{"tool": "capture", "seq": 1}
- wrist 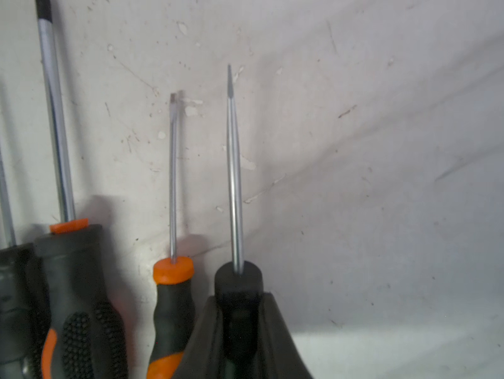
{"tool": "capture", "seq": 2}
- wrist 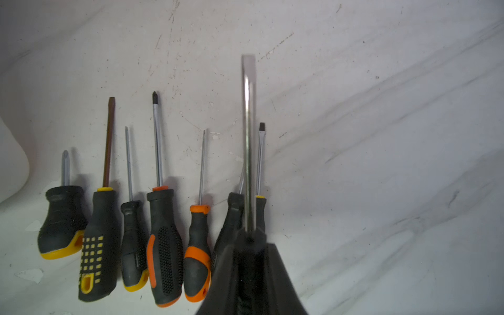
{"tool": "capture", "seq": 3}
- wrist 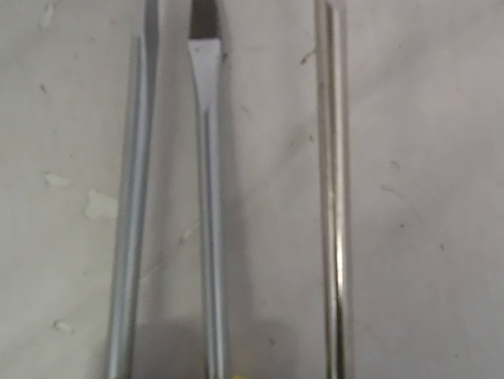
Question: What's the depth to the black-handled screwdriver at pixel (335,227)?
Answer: Its depth is about 10.5 cm.

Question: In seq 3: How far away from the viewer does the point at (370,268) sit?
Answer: The camera is 10.5 cm from the point at (370,268).

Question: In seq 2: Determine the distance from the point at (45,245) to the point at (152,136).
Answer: Somewhere around 12.7 cm.

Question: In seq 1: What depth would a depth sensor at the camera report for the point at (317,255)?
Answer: Estimated at 11.1 cm.

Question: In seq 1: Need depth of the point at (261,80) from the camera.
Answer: 10.2 cm.

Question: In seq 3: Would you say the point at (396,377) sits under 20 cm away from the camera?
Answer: yes

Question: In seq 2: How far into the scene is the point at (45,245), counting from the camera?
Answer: Roughly 15.7 cm.

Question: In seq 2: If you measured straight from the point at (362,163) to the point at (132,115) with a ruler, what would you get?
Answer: It comes to 26.3 cm.

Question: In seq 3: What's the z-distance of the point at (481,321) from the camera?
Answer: Approximately 10.2 cm.

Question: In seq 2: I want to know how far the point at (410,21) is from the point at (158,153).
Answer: About 32.6 cm.

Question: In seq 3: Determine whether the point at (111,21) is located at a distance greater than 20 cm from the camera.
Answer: no

